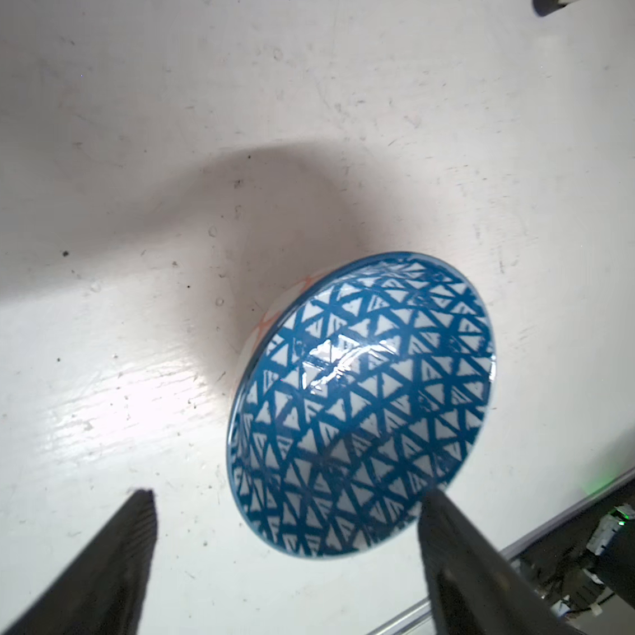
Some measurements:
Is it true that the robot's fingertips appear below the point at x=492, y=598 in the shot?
no
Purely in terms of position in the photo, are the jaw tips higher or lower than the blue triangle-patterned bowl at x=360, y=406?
lower
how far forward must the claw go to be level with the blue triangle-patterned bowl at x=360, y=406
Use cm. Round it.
8 centimeters
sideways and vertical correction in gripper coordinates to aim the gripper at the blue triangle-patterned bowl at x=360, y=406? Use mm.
right: 39 millimeters and down: 45 millimeters
